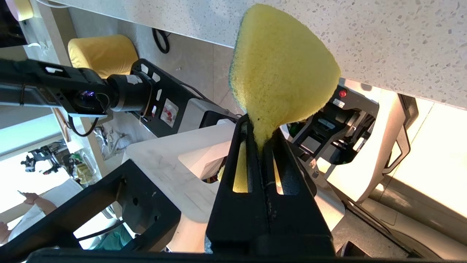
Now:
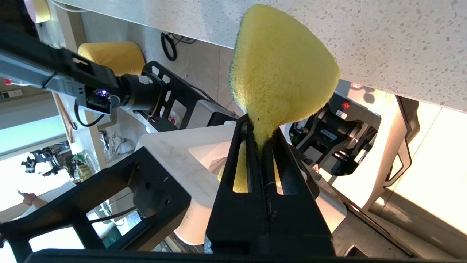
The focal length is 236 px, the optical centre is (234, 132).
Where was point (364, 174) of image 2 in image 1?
[363, 161]
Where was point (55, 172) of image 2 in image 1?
[55, 170]
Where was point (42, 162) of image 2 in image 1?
[41, 160]
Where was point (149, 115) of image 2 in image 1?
[141, 115]
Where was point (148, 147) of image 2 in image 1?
[135, 159]
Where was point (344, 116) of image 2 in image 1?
[342, 104]
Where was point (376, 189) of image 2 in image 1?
[375, 176]
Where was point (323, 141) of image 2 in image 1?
[321, 131]
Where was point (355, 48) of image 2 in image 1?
[350, 43]
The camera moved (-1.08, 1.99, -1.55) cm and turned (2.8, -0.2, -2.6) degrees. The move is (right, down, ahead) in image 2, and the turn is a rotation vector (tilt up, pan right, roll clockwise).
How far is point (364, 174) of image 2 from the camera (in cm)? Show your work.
Same point in image 1: (363, 161)
Lens distortion: small
With the camera's turn undone = (363, 161) rotated by (-2.8, 0.2, 2.6) degrees = (363, 179)
Shift in y = 179 - 174 = 5 px, too small to triangulate
Estimated depth ≈ 97.0 cm
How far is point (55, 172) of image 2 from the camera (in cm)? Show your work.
Same point in image 1: (55, 170)
Lens distortion: small
With the camera's turn undone = (55, 170) rotated by (-2.8, 0.2, 2.6) degrees = (53, 174)
Shift in x = 53 - 55 = -2 px, too small to triangulate
Estimated depth ≈ 361.7 cm
